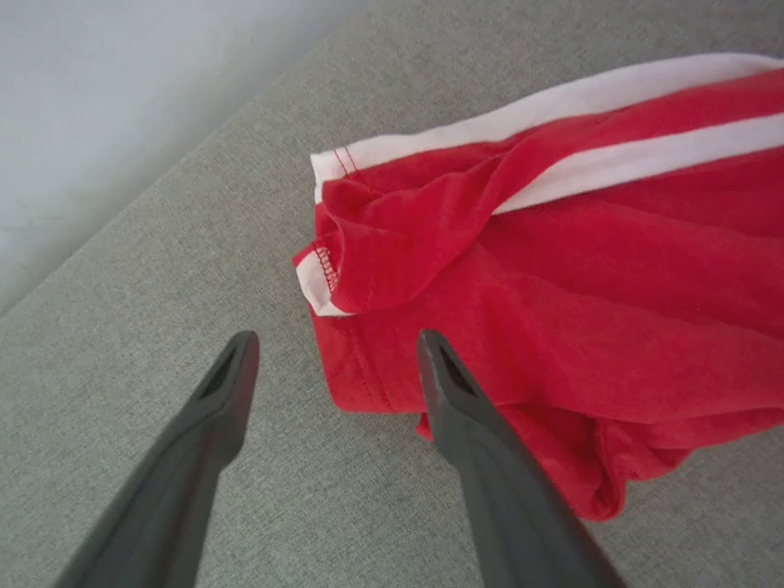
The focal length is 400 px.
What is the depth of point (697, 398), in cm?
12.0
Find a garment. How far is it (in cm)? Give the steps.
Location: (608, 287)
Edges: (563, 84), (671, 470)
Span in the image = √((671 − 563)² + (470 − 84)²) = 401 px
True span ≈ 15.8 cm
Distance from the camera = focal length × true span / span in the image = 400 × 15.8 / 401 = 15.8 cm
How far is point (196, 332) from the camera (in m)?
0.197
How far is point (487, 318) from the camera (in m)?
0.148
